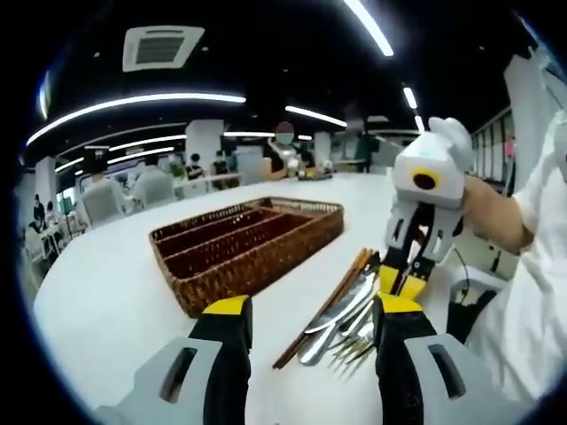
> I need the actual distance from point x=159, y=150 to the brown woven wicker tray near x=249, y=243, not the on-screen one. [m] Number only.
4.440
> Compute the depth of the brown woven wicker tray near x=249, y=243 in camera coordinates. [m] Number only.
0.303
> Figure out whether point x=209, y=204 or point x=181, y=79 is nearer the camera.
point x=209, y=204
